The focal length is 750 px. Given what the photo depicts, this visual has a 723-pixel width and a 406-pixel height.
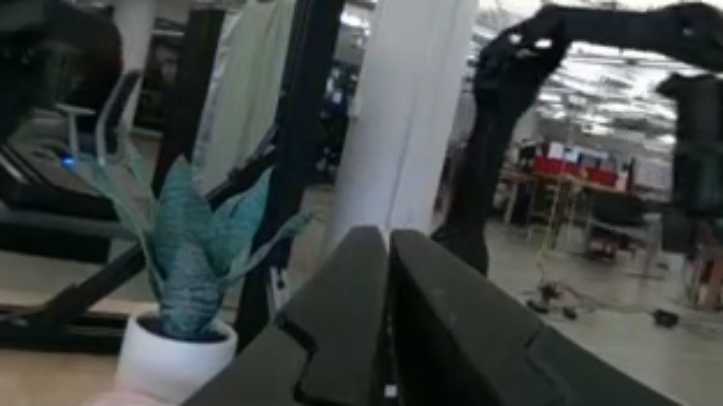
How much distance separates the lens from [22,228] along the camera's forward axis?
2.973ft

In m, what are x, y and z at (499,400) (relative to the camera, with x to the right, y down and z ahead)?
(0.011, 0.016, 0.063)

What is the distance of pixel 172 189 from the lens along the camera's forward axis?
57.0cm

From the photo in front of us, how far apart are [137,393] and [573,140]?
4.191 meters

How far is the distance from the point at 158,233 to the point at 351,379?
1.830 ft

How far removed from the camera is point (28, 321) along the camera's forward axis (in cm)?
70.6

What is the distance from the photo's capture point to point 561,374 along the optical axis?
67mm

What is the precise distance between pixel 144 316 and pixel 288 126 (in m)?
0.226

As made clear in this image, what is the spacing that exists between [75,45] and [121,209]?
0.683ft

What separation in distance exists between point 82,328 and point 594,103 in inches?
163.56

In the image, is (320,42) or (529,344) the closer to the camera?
(529,344)

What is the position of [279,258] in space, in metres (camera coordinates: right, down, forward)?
(-0.085, 0.055, 0.772)

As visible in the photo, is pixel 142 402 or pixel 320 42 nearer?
pixel 142 402

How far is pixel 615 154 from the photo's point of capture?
4.498 m

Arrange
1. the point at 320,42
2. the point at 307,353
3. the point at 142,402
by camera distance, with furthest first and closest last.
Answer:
the point at 320,42, the point at 142,402, the point at 307,353

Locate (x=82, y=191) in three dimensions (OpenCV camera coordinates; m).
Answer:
(-0.380, -0.016, 1.002)

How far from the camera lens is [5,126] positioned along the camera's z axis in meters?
0.401

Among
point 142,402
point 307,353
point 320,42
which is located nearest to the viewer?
point 307,353

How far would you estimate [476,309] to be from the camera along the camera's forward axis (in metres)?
0.079

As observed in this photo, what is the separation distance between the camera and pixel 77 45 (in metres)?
0.400

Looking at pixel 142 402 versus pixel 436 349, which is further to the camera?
pixel 142 402

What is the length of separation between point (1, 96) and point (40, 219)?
23.28 inches

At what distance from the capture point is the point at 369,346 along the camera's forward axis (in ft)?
0.231
